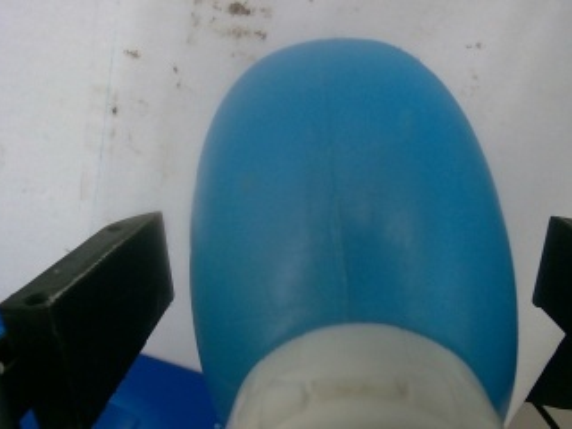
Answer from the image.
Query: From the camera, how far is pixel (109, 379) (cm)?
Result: Its depth is about 8cm.
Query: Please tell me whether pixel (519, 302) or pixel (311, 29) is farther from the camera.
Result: pixel (519, 302)
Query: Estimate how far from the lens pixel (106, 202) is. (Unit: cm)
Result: It's roughly 24cm from the lens.
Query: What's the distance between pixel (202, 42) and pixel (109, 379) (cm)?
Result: 17cm
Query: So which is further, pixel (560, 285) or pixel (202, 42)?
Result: Pixel (202, 42) is further away.
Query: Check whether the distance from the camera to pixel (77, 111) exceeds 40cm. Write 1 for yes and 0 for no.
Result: 0
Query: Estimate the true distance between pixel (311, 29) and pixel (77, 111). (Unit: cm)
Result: Best guess: 14cm.
